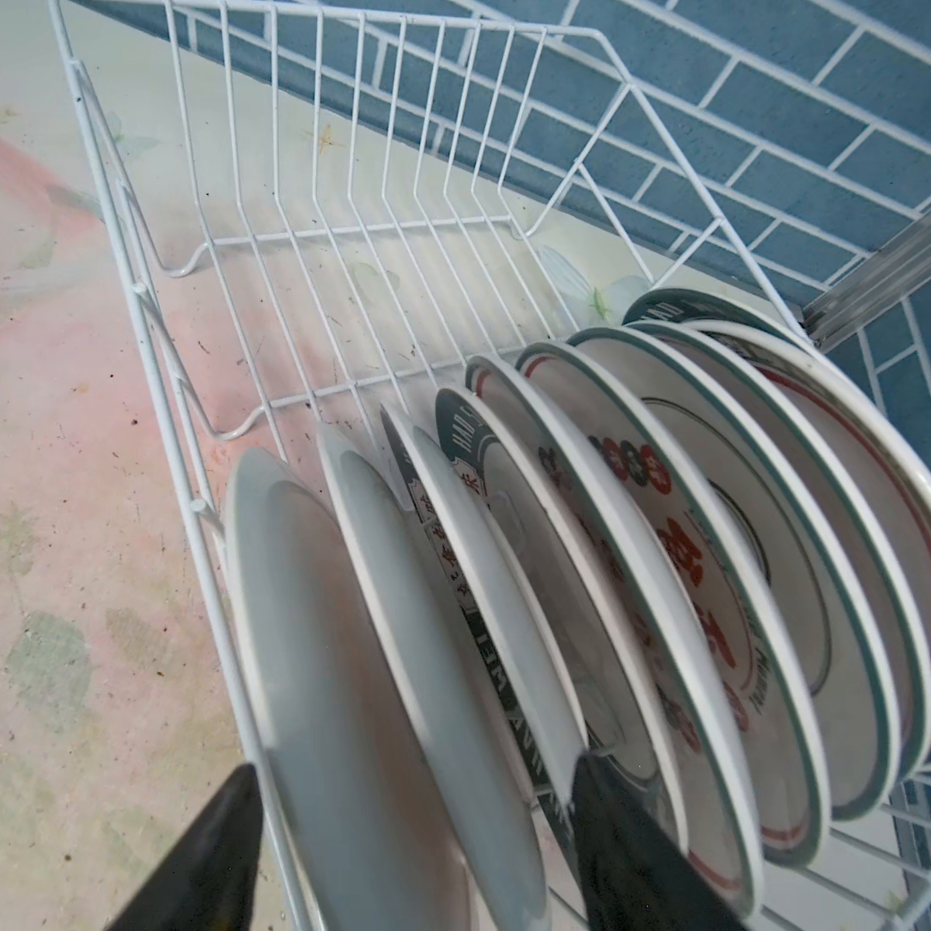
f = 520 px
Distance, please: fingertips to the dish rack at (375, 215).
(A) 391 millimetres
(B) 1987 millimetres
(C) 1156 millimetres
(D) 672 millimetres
(A) 391 millimetres
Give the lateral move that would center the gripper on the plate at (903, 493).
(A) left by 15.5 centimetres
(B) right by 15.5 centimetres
(B) right by 15.5 centimetres
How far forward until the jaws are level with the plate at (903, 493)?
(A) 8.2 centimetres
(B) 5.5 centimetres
(A) 8.2 centimetres
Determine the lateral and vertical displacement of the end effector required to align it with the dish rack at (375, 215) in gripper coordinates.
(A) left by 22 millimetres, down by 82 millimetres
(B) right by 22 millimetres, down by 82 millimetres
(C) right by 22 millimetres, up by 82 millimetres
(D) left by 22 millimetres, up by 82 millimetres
(D) left by 22 millimetres, up by 82 millimetres
